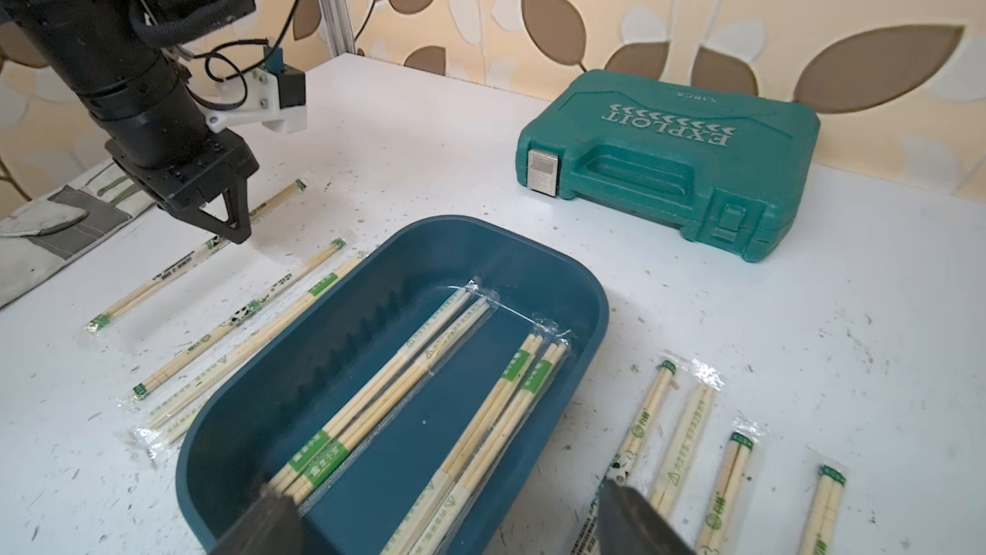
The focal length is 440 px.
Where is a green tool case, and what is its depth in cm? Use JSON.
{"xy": [686, 157], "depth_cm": 39.1}
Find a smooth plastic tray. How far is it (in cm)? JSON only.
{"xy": [284, 395], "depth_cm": 29.1}
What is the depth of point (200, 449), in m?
0.24
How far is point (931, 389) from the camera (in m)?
0.28
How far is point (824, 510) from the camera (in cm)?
23.9
